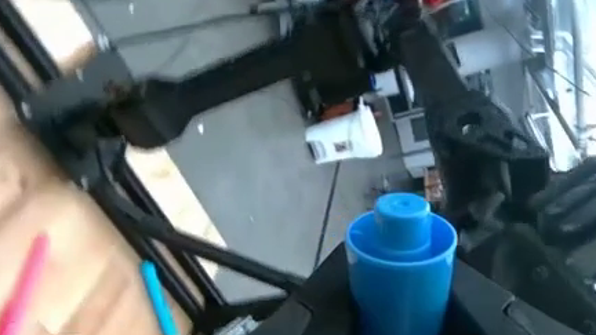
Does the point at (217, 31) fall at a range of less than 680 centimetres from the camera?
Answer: Yes
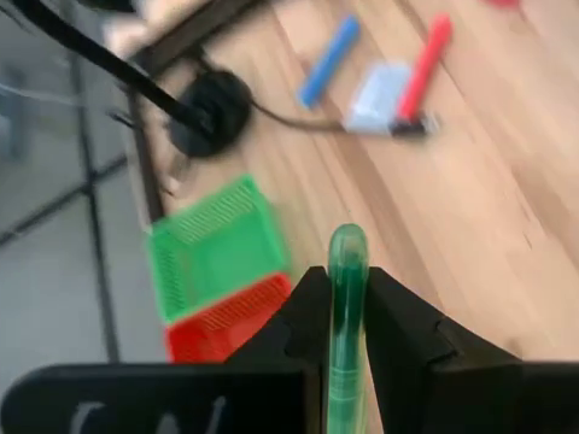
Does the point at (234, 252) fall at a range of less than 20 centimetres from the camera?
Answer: No
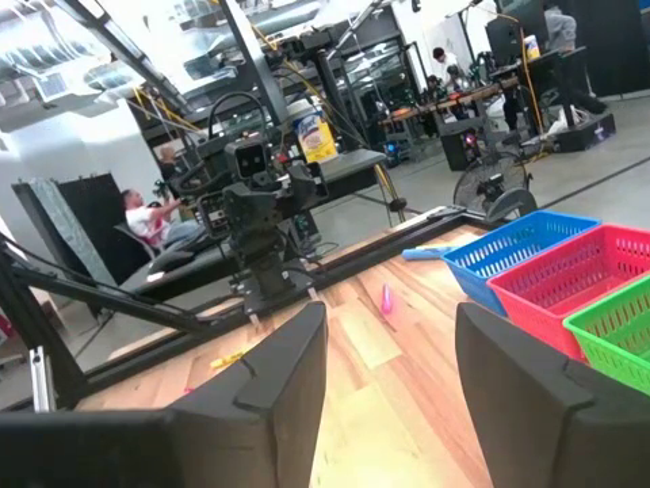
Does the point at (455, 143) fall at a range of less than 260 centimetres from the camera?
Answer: No
